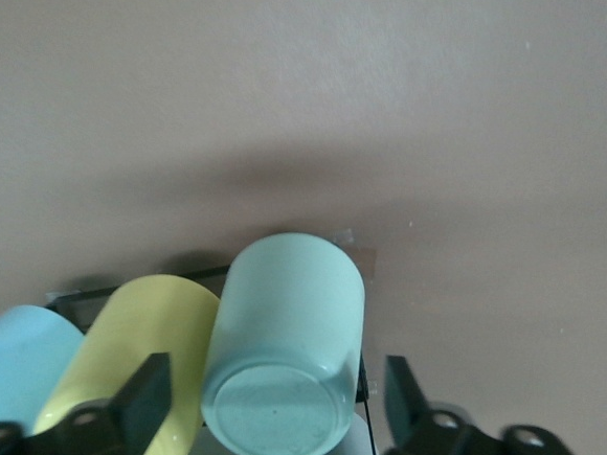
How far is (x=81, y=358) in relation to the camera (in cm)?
17.4

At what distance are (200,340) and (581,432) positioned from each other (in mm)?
340

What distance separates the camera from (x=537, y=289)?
303mm

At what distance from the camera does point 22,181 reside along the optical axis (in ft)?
0.945

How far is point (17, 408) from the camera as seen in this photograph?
0.626 ft

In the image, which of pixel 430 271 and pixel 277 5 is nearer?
pixel 277 5

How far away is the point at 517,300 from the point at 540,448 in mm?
236

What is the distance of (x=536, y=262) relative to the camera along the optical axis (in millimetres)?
297

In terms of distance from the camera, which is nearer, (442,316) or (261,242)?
(261,242)

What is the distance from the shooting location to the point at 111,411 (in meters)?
0.115

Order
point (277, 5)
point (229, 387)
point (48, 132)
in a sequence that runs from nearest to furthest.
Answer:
point (229, 387)
point (277, 5)
point (48, 132)

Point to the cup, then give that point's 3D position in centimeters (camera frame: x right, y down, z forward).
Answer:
(285,314), at (-0.7, 3.5, 16.4)

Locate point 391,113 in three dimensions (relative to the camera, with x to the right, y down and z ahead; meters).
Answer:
(0.059, -0.077, 0.270)

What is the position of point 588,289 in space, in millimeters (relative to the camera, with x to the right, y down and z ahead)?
(216, 47, 302)

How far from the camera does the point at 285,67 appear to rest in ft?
0.864

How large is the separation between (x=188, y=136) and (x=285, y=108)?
0.069m

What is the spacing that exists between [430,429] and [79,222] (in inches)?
11.02

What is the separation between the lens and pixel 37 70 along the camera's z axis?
0.876ft
